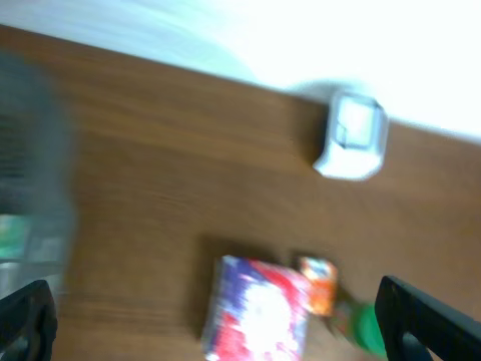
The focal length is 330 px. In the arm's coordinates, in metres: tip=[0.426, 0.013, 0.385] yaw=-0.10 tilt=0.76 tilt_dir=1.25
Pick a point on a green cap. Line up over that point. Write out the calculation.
Green cap: at (367, 330)
Going straight down, the gripper lands at: (159, 279)
Error right in the image ≈ 0.272 m
Error up in the image ≈ -0.062 m
Image right, in the arm's axes = (cos(yaw), sin(yaw)) = (cos(-0.10), sin(-0.10)) = (0.995, -0.100)
Image up, in the arm's axes = (-sin(yaw), cos(yaw)) = (0.100, 0.995)
Move = error right × image right + error up × image up = 0.272 × (0.995, -0.100) + (-0.062) × (0.100, 0.995) = (0.264, -0.089) m
Goal = tip + move = (0.426, 0.013) + (0.264, -0.089) = (0.690, -0.076) m
Length of the move = √(0.264² + (-0.089)²) = 0.279 m
Lined up to begin with (within 0.02 m)? 0.279 ≥ 0.02, so no
